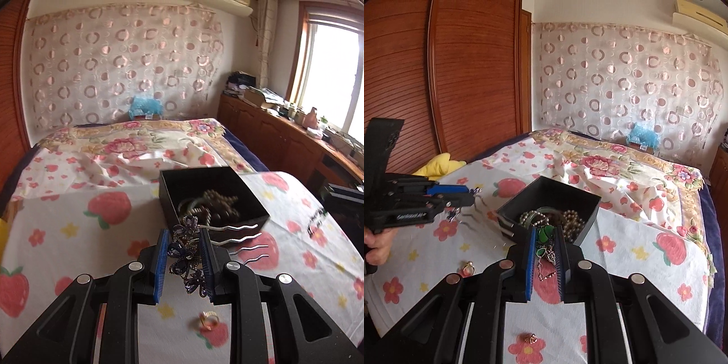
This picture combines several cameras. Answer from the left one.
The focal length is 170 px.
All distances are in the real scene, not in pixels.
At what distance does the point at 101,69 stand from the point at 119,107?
52.1cm

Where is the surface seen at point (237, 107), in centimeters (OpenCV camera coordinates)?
(65.6, -89.6, 184.3)

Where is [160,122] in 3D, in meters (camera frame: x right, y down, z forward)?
(-0.172, -0.469, 1.308)

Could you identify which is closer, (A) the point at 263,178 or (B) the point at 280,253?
(B) the point at 280,253

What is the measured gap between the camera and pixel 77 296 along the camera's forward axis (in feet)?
0.166

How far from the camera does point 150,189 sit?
0.316 meters

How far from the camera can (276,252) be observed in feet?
0.756

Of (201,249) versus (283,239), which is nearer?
(201,249)

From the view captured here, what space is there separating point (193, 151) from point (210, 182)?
1.907 ft

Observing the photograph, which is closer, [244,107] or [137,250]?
[137,250]

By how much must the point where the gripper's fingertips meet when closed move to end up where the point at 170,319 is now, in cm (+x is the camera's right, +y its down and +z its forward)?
(-1.5, 11.1, 1.7)

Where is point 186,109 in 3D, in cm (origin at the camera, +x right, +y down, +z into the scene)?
(5.6, -92.2, 203.9)

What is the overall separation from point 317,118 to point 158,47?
5.855 feet

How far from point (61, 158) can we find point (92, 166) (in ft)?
0.801

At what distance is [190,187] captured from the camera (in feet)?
0.975

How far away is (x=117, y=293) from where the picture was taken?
57 mm

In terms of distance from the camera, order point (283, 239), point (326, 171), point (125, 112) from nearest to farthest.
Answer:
point (283, 239)
point (326, 171)
point (125, 112)

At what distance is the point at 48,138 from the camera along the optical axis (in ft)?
3.027

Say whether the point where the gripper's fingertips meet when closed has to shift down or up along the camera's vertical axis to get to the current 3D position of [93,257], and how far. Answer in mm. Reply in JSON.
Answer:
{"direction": "down", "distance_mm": 59}

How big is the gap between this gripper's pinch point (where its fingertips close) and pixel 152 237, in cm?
12.1

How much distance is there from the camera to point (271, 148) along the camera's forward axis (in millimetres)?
1482

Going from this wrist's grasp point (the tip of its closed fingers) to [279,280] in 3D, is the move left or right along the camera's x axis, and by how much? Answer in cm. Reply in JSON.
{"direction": "right", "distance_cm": 4.3}

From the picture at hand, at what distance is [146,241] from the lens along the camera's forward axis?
0.750 ft

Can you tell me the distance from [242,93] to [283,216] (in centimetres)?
198.5

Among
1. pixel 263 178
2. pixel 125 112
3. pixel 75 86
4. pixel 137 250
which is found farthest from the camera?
pixel 125 112

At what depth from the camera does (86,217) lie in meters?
0.243

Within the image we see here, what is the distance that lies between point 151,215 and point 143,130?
41.83 inches
